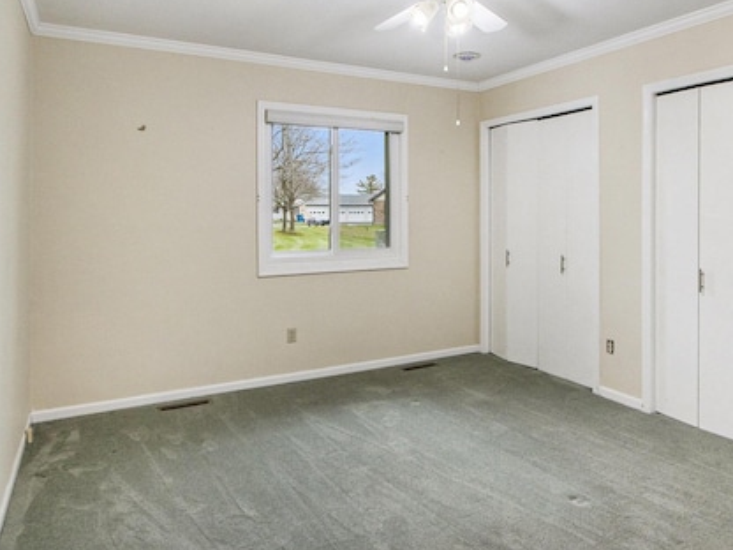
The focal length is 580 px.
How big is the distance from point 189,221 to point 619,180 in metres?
3.07

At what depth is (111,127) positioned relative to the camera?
3943 millimetres

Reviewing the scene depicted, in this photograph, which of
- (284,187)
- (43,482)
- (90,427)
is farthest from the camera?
(284,187)

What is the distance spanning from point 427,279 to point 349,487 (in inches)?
100

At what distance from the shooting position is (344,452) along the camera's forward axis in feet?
11.0

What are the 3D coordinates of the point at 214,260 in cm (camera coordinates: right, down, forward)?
(-111, -12, 434)

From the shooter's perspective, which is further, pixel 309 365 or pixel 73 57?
pixel 309 365

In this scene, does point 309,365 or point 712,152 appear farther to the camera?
point 309,365

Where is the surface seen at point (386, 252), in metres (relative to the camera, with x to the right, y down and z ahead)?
(0.18, -0.20, 5.10)

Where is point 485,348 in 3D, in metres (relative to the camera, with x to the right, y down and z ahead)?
(1.12, 0.68, 5.44)

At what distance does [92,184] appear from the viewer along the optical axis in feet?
12.9

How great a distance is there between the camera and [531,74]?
15.3ft

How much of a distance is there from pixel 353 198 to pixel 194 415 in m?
2.13

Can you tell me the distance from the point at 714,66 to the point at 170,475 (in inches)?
151

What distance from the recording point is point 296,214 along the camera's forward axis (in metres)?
4.78

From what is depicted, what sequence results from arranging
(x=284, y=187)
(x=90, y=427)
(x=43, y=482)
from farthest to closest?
(x=284, y=187), (x=90, y=427), (x=43, y=482)

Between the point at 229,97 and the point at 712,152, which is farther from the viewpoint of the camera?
the point at 229,97

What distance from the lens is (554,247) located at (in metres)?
4.67

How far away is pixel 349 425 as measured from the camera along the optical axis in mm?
3760

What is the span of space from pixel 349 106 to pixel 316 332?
1.87m

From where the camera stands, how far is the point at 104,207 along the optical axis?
3.96m

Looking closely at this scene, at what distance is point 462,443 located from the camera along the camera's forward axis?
136 inches

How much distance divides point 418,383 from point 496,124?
94.1 inches
